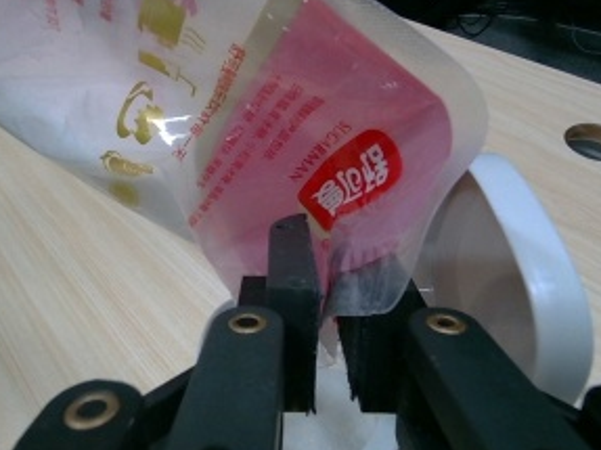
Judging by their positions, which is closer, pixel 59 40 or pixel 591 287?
pixel 59 40

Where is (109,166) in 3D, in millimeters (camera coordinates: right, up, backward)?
(-54, 17, -126)

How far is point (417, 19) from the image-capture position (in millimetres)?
1549

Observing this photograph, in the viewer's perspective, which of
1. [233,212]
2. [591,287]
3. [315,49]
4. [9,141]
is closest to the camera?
[315,49]

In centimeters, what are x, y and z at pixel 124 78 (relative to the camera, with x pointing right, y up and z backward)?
(-4.7, 3.9, -12.0)

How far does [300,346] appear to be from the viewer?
7.9 centimetres

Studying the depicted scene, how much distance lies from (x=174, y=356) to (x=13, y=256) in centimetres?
16.4

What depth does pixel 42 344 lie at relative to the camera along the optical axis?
0.946ft

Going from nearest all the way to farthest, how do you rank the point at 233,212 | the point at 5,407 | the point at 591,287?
the point at 233,212, the point at 5,407, the point at 591,287

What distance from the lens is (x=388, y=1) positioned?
1513 mm

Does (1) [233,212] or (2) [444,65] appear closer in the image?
(2) [444,65]

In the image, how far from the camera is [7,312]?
0.30 meters

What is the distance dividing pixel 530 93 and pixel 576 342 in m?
0.41

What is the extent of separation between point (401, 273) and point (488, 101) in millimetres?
393

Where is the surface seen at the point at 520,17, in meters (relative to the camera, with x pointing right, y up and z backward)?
(0.815, 0.770, -1.713)

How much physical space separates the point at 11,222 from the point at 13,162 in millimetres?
82

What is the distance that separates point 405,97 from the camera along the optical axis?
9.1cm

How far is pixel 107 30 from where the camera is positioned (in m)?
0.12

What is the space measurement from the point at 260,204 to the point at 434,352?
0.197ft

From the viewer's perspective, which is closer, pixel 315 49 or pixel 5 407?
pixel 315 49

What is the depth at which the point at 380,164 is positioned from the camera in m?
0.09

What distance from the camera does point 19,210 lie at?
0.37 m

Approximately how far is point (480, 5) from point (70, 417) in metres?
2.06
